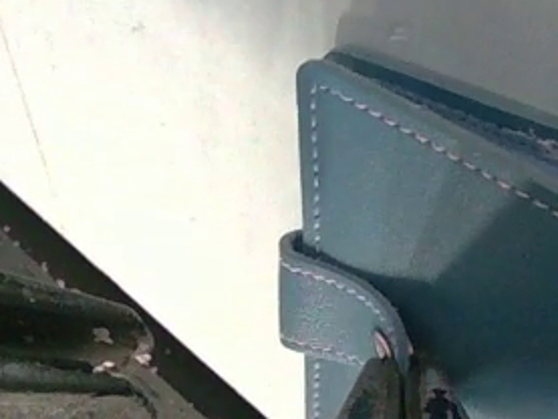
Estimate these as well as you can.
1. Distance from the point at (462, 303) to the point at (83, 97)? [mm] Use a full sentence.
The point at (83, 97) and the point at (462, 303) sit about 121mm from each other.
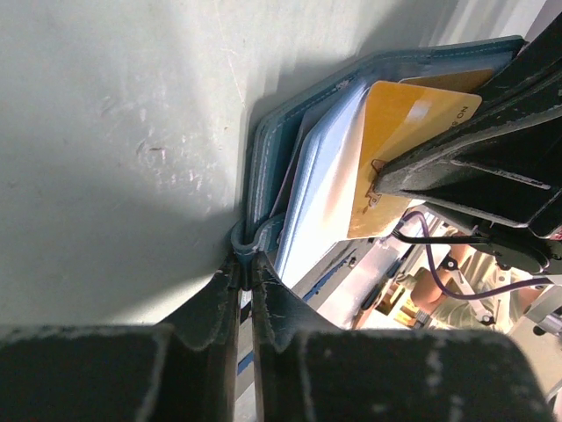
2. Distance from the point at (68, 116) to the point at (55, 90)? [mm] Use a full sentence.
The point at (55, 90) and the point at (68, 116) sit about 5mm from each other.
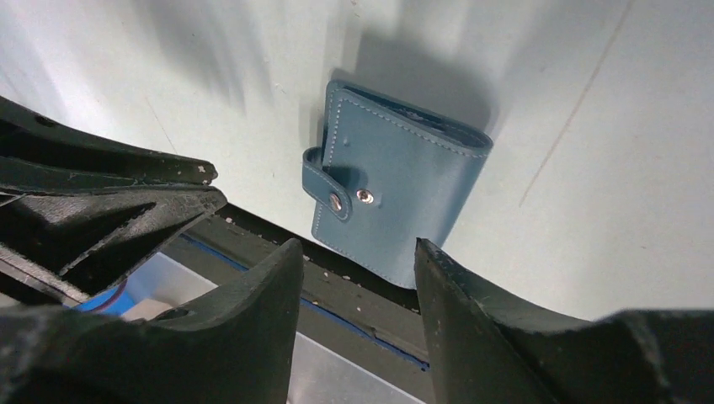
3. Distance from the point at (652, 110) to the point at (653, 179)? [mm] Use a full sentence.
The point at (653, 179) and the point at (652, 110) sit about 28mm from each other.
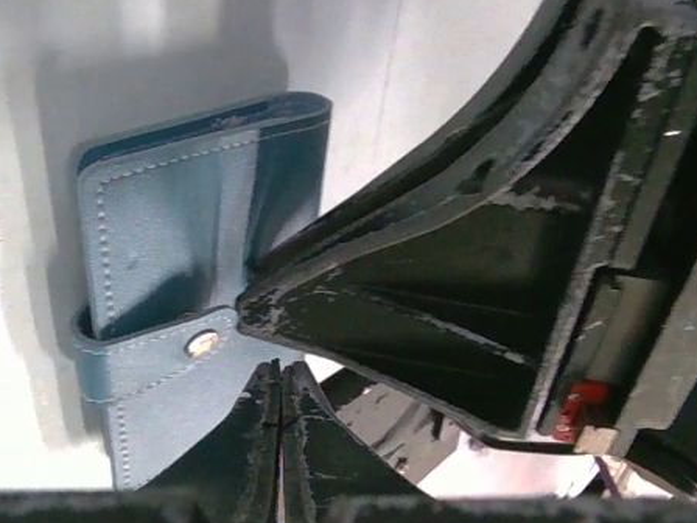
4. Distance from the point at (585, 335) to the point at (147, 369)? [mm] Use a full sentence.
The point at (147, 369) and the point at (585, 335) sit about 103mm from each other.
